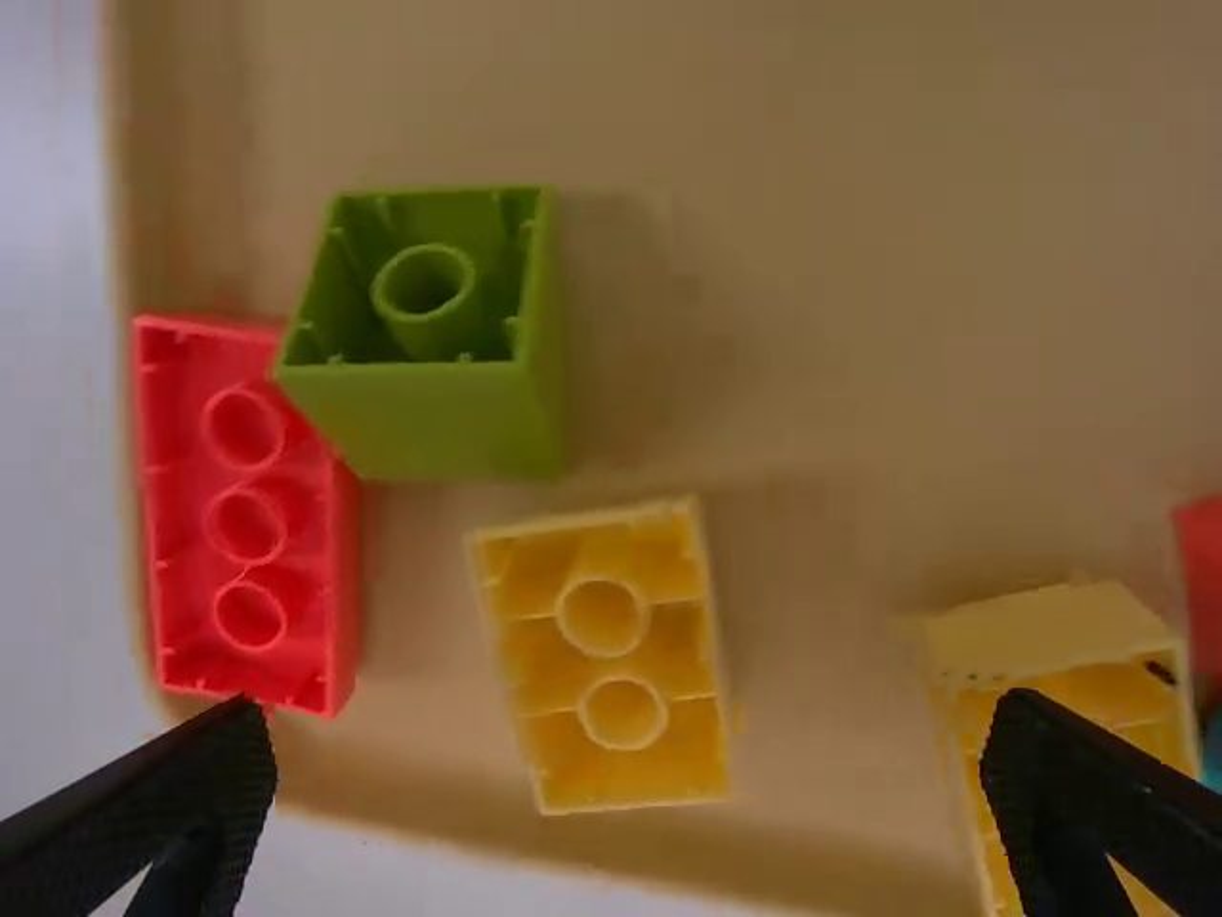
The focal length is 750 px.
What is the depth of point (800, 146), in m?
0.11
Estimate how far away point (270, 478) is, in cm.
12.5
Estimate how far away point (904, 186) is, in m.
0.11
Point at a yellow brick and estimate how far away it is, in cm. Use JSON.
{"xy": [602, 661], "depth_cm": 11.3}
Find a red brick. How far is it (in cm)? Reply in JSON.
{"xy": [243, 524], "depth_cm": 12.6}
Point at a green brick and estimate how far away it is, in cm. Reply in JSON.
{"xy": [430, 333], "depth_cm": 9.8}
